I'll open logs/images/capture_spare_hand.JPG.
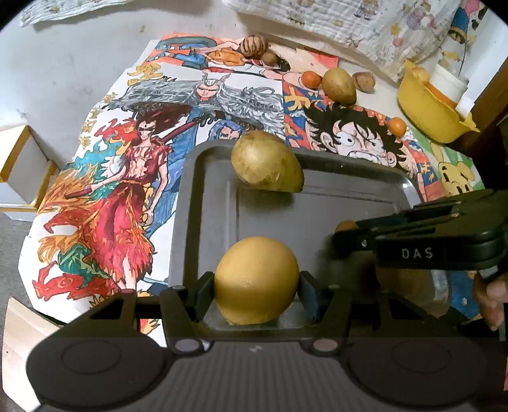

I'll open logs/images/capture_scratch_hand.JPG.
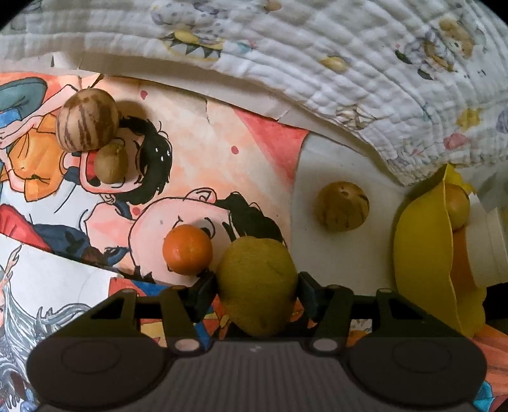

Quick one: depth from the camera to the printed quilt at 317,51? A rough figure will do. 11 centimetres
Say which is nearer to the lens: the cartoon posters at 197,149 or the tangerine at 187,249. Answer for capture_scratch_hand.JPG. the tangerine
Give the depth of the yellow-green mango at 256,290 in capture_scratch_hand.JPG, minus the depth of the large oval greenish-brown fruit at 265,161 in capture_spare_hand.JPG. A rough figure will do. -7 centimetres
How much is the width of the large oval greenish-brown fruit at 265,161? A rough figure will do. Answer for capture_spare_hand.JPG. 6 centimetres
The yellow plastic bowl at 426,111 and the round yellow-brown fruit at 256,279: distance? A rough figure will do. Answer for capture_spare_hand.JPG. 46 centimetres
